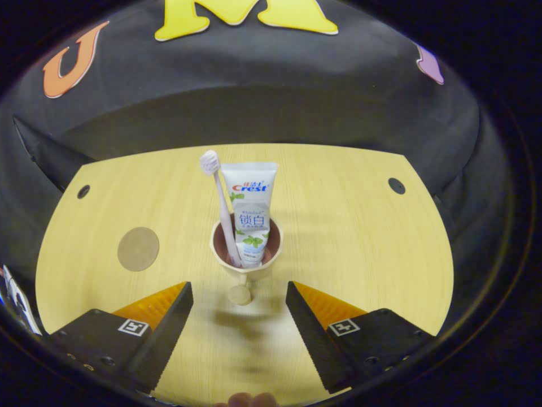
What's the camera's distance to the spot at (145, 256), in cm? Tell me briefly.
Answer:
Around 22.7 centimetres.
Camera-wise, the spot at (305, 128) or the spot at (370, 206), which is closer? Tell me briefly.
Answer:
It's the spot at (370, 206).
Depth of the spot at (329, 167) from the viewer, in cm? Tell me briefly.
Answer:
Roughly 38.7 centimetres from the viewpoint.
